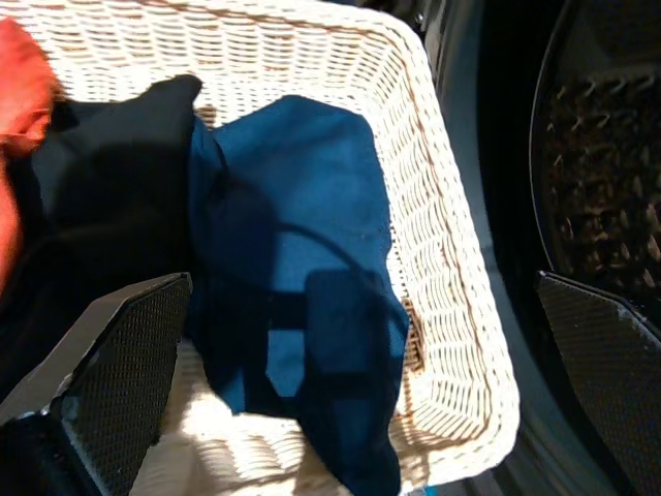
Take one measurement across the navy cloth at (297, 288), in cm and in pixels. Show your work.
Actual span ≈ 23.1 cm
Endpoints: (297, 418), (299, 97)
Span in the image = sqrt((299 - 297)^2 + (418 - 97)^2) = 321 px
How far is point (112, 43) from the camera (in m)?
0.294
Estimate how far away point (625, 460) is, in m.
0.076
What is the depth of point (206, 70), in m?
0.321
